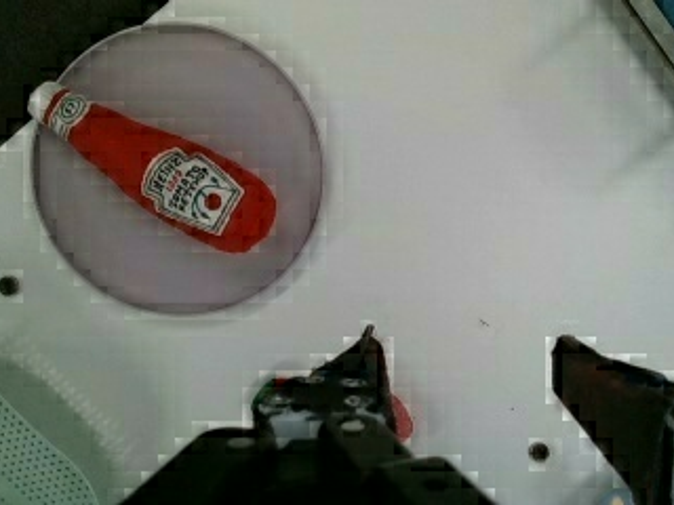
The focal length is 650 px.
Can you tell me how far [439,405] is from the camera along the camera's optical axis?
51.2cm

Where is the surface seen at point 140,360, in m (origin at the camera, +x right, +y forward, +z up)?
(-0.155, 0.516, -0.086)

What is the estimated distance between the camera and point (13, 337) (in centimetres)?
51.8

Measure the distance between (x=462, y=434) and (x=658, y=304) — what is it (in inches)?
7.31

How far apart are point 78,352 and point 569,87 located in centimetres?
44.1

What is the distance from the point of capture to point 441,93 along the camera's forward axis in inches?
20.22

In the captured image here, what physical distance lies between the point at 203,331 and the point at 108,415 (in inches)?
3.91

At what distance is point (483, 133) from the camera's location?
51.3 cm

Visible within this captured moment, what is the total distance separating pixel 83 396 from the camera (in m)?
0.517

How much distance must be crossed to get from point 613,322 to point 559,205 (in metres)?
0.102

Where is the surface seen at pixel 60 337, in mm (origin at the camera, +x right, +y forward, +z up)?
(-218, 517, -67)

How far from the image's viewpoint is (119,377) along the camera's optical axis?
516 millimetres

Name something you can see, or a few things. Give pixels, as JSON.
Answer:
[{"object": "grey plate", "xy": [203, 106]}, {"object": "ketchup bottle", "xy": [152, 184]}]

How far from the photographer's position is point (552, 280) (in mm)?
512

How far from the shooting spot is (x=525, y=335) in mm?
512
